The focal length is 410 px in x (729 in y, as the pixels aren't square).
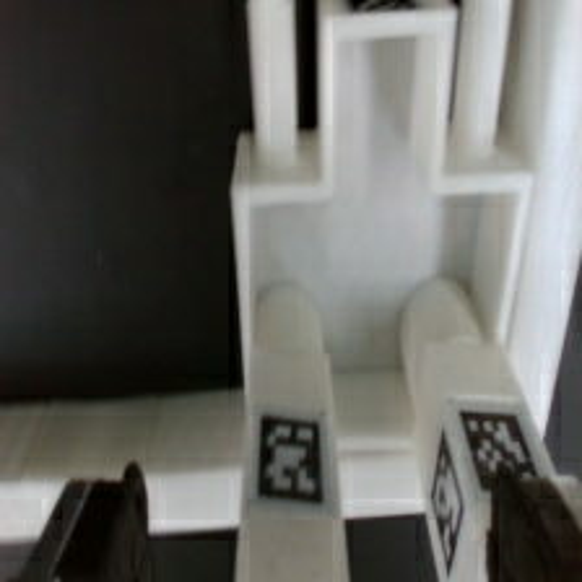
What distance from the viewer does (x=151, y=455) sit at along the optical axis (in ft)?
0.590

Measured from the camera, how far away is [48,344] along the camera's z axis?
0.624 feet

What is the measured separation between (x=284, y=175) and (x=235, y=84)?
0.031 m

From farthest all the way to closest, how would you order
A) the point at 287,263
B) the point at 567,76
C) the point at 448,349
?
the point at 287,263 > the point at 448,349 > the point at 567,76

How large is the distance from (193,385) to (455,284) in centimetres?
12.3

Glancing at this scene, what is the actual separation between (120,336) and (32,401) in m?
0.051

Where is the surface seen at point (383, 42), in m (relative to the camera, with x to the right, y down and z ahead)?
(0.032, -0.050, 0.151)

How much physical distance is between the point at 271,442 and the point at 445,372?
0.214 feet

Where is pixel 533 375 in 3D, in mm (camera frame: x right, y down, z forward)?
(93, 20, 161)

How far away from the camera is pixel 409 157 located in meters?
0.164

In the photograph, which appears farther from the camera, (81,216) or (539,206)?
(81,216)

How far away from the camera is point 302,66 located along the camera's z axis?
154 mm

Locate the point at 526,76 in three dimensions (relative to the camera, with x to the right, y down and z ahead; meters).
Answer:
(0.079, -0.040, 0.140)

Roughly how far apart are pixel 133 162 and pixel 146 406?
6.8 centimetres

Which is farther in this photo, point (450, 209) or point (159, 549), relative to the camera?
point (159, 549)

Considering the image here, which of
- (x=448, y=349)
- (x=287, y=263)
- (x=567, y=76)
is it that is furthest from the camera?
(x=287, y=263)

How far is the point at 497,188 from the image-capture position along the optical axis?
0.142m

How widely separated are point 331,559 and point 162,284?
4.10 inches

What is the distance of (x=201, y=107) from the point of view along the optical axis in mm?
158

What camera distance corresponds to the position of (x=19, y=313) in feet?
0.607

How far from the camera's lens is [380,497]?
18.3 cm

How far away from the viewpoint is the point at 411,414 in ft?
0.592

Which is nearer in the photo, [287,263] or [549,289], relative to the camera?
[549,289]
